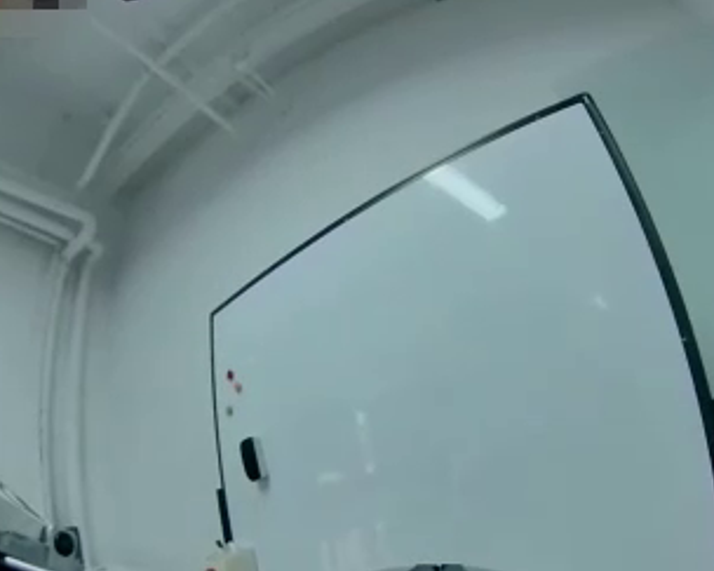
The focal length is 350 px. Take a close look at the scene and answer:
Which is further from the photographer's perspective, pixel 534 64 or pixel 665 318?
pixel 534 64

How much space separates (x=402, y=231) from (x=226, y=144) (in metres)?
1.923

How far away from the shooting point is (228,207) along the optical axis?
192.2 centimetres

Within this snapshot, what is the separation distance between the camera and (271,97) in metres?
2.125

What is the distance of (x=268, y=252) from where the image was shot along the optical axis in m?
1.591

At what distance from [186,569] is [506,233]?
6.021ft

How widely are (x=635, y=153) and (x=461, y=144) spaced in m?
0.602

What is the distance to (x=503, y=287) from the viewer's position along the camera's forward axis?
550mm

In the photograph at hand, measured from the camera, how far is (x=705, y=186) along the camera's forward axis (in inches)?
27.26

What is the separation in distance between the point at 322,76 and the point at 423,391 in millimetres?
1940

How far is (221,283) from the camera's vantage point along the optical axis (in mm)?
1706

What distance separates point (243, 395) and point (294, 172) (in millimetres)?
1088

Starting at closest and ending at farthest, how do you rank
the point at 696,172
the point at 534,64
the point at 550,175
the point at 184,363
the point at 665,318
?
the point at 665,318, the point at 550,175, the point at 696,172, the point at 534,64, the point at 184,363

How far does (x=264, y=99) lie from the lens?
2.221 m

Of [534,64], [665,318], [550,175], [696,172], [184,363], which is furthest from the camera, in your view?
[184,363]

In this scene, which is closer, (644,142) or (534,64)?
(644,142)

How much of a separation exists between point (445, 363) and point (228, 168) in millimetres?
1927

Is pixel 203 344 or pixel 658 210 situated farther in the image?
pixel 203 344

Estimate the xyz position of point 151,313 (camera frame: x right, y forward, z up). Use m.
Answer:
(-1.175, 2.011, -0.110)

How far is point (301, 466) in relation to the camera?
30.64 inches

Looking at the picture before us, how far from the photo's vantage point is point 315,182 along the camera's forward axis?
160.7 centimetres

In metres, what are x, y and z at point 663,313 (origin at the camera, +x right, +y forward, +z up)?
(0.412, 0.373, -0.014)

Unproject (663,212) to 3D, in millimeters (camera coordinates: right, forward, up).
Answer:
(807, 766, 258)
